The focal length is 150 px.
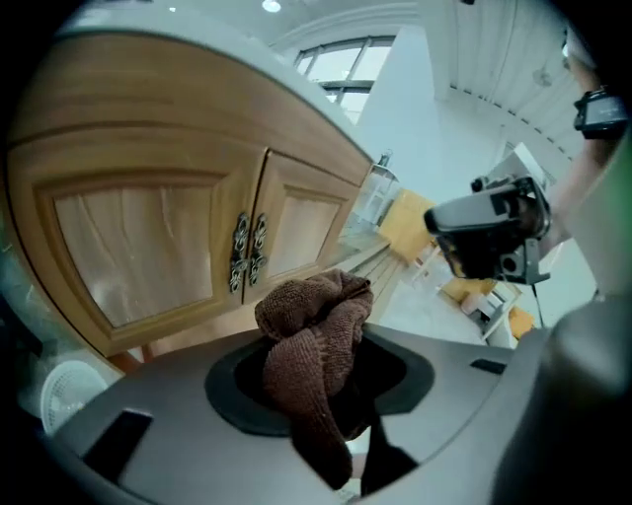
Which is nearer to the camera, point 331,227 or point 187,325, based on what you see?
point 187,325

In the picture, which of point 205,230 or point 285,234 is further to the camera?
point 285,234

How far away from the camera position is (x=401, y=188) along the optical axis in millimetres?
1977

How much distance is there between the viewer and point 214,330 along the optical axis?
23.3 centimetres

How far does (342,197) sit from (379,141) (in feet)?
8.49

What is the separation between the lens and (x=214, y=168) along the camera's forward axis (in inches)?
4.74

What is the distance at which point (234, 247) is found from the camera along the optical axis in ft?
0.62

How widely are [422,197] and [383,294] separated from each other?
5.377 ft

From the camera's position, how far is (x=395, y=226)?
6.840 feet

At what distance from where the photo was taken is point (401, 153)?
1.88 metres

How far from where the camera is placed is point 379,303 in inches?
38.76

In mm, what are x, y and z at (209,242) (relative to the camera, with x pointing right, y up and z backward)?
(-135, 12, -163)

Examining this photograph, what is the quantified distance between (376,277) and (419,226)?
127.5 centimetres

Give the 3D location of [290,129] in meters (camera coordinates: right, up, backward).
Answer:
(-0.033, 0.149, -0.150)

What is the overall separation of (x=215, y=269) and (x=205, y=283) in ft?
0.09

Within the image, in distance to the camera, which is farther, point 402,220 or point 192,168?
point 402,220

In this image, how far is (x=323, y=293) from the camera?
9.5 centimetres

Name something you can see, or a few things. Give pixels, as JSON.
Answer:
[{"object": "sink cabinet", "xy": [149, 246]}]
